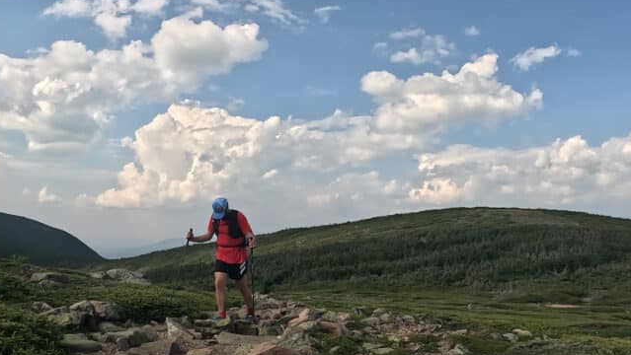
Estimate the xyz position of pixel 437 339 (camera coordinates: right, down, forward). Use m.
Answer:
(3.37, 4.44, 16.76)

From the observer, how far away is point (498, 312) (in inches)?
1830

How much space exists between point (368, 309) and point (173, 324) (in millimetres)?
15092

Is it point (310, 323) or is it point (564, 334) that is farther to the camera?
point (564, 334)

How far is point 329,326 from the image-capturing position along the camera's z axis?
17.1 meters

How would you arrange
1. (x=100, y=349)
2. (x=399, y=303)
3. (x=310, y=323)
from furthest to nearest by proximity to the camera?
(x=399, y=303)
(x=310, y=323)
(x=100, y=349)

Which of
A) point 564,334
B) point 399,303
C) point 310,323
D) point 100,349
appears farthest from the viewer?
point 399,303

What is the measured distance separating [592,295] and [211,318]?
7143cm

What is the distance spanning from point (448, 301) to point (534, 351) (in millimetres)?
53590

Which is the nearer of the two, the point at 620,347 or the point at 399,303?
the point at 620,347

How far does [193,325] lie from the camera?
55.9 feet

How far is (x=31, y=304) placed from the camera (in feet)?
61.7

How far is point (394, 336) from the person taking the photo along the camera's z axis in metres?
17.2

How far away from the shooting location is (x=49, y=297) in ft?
66.7

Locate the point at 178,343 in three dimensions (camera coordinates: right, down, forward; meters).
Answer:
(-3.11, 3.78, 14.19)

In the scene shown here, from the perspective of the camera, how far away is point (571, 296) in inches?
2984

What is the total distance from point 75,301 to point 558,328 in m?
19.7

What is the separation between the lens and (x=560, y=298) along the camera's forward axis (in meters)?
72.5

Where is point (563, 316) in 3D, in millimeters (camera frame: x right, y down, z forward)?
(18622, 10410, 45450)

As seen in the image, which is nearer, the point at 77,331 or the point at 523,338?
the point at 77,331

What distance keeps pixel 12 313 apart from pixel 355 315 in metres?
12.7

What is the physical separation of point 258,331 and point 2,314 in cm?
627

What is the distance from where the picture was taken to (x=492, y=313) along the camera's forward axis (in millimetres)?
43796
